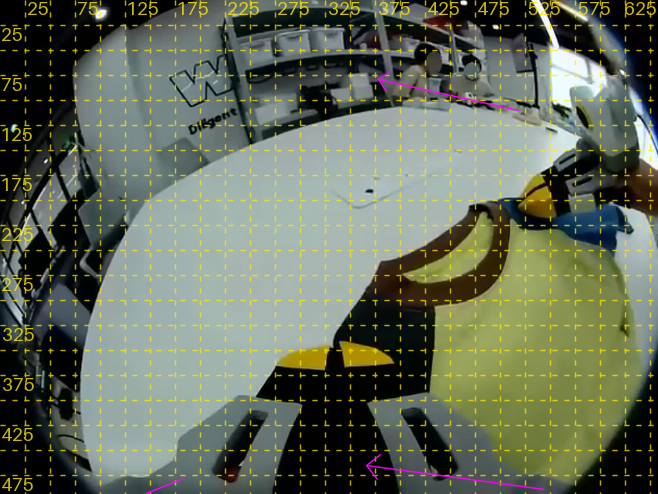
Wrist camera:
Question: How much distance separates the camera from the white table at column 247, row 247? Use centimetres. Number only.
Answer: 22.0

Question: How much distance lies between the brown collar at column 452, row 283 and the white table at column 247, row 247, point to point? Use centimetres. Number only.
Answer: 19.6

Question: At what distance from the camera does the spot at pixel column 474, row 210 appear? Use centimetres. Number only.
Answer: 18.3

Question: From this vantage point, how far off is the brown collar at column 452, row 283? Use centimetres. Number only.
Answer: 13.3

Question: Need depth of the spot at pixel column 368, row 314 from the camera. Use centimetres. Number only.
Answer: 13.0

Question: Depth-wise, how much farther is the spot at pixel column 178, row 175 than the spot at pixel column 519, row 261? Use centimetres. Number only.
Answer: 106.0

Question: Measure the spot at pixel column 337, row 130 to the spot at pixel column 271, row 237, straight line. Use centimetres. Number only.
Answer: 48.3

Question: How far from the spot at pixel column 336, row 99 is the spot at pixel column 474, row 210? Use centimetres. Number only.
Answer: 215.5

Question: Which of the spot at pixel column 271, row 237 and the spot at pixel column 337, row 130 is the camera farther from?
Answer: spot at pixel column 337, row 130

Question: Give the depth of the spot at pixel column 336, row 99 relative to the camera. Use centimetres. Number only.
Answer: 180.2

